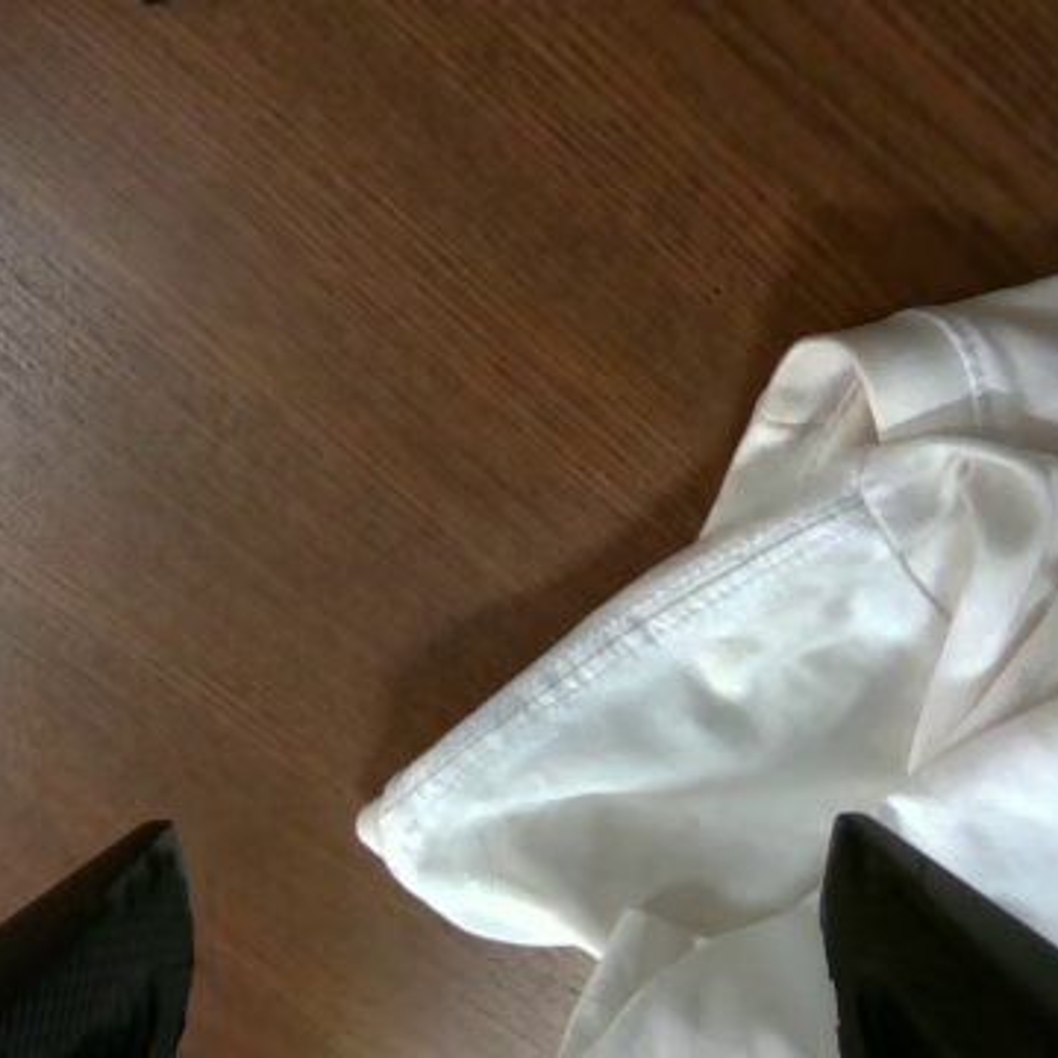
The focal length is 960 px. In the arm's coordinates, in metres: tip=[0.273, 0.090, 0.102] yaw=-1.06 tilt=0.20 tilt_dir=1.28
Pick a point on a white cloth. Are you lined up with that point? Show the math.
White cloth: pixel (1044, 627)
Where the gripper would land: (586, 528)
Error right in the image: about 0.083 m
Error up in the image: about -0.007 m
Image right, in the arm's axes = (cos(yaw), sin(yaw)) = (cos(-1.06), sin(-1.06)) = (0.489, -0.872)
Image up, in the arm's axes = (-sin(yaw), cos(yaw)) = (0.872, 0.489)
Move = error right * image right + error up * image up = 0.083 * (0.489, -0.872) + (-0.007) * (0.872, 0.489) = (0.034, -0.076) m
New position = tip + move = (0.273, 0.090) + (0.034, -0.076) = (0.307, 0.014) m
Distance to move = sqrt(0.034^2 + (-0.076)^2) = 0.083 m
Lined up (within 0.02 m)? 0.083 >= 0.02, so no
